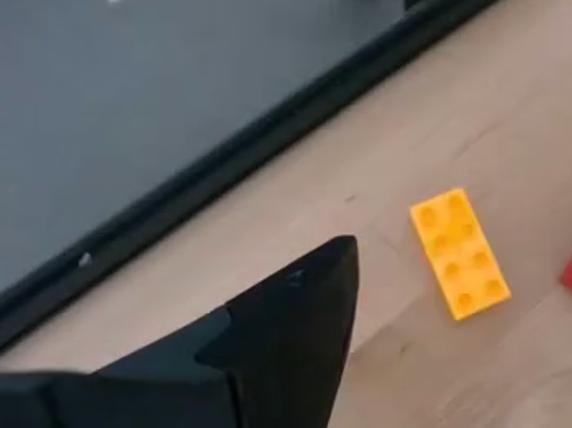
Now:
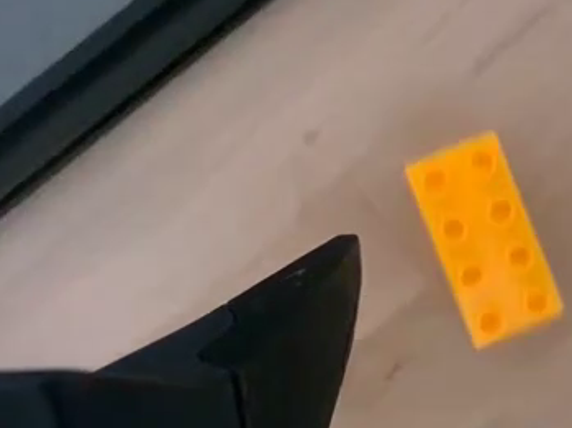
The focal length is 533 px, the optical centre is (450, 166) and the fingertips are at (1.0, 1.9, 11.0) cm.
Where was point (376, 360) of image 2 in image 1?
[390, 346]
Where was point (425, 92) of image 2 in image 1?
[420, 170]
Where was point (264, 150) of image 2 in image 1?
[320, 208]
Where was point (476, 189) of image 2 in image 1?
[451, 217]
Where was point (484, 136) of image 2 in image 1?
[456, 190]
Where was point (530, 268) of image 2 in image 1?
[487, 265]
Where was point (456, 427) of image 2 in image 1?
[445, 388]
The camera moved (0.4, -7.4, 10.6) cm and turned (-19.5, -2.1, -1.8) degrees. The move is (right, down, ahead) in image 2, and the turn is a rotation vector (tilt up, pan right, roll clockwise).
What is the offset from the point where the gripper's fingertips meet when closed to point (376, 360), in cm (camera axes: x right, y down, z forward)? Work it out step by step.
Same point in image 1: (390, 346)
Lens distortion: small
With the camera's turn undone = (390, 346) rotated by (19.5, 2.1, 1.8) degrees = (410, 156)
Shift in y = 156 − 360 = -204 px
Pixels from centre = 156 − 166 = -10 px
Depth = (focal length × move down − pixels from centre × move ahead) ÷ shift = (533 × (-7.4) − (-10) × 10.6) ÷ (-204) = (-3944.2 − (-106)) ÷ (-204) = -3838.2 ÷ (-204) = 18.8 cm
Right of the camera = (x − centre x) × depth ÷ focal length = (376 − 450) × 18.8 ÷ 533 = -2.6 cm
Down from the camera = (y − centre y) × depth ÷ focal length = (360 − 166) × 18.8 ÷ 533 = 6.8 cm
From the fingertips = (right, down, depth) − fingertips = (-2.6, 6.8, 18.8) − (1.0, 1.9, 11.0) = (-3.6, 4.9, 7.8) cm
Is that point where the fingertips would close? no
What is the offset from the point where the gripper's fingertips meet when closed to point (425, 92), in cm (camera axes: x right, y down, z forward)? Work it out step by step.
Same point in image 1: (420, 170)
Lens distortion: small
With the camera's turn undone = (420, 170) rotated by (19.5, 2.1, 1.8) degrees = (441, -19)
Shift in y = -19 − 92 = -111 px
Pixels from centre = -19 − 166 = -185 px
Depth = (focal length × move down − pixels from centre × move ahead) ÷ shift = (533 × (-7.4) − (-185) × 10.6) ÷ (-111) = (-3944.2 − (-1961)) ÷ (-111) = -1983.2 ÷ (-111) = 17.9 cm
Right of the camera = (x − centre x) × depth ÷ focal length = (425 − 450) × 17.9 ÷ 533 = -0.8 cm
Down from the camera = (y − centre y) × depth ÷ focal length = (92 − 166) × 17.9 ÷ 533 = -2.5 cm
From the fingertips = (right, down, depth) − fingertips = (-0.8, -2.5, 17.9) − (1.0, 1.9, 11.0) = (-1.8, -4.4, 6.9) cm
Is that point where the fingertips would close? no
